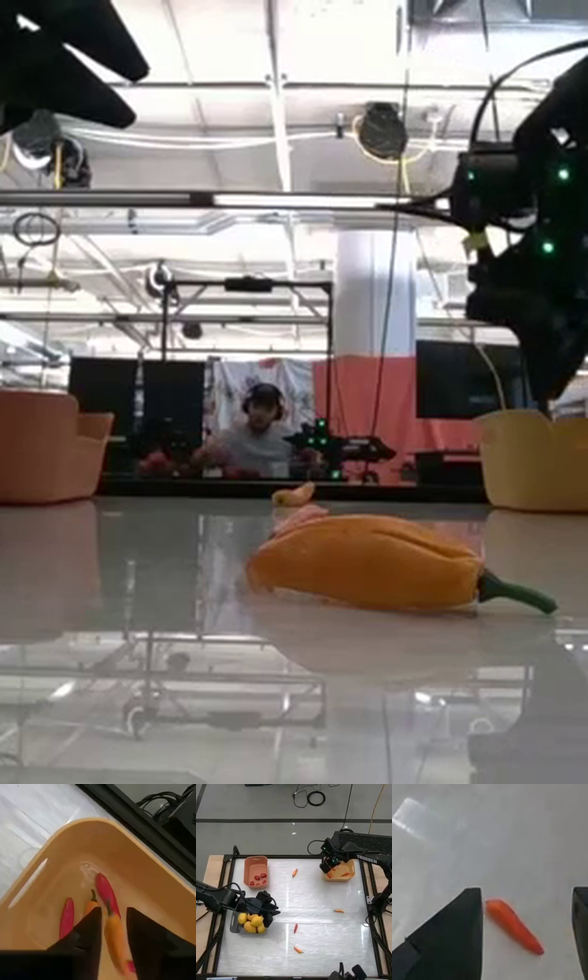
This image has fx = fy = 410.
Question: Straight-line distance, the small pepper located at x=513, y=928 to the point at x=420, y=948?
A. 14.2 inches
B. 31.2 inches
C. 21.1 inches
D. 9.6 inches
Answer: D

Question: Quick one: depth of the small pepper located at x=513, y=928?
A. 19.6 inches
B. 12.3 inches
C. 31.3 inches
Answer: B

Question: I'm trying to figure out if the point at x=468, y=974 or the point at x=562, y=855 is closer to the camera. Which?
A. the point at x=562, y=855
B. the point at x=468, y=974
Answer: B

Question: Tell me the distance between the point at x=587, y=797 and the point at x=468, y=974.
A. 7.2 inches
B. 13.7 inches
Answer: B

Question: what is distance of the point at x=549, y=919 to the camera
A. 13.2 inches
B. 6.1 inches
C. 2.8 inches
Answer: A

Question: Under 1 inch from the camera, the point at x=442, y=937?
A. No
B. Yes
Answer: A

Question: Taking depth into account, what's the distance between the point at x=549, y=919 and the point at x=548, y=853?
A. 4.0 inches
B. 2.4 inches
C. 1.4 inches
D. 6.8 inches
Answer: B

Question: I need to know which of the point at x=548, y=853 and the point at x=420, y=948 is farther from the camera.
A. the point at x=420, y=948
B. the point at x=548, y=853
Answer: B

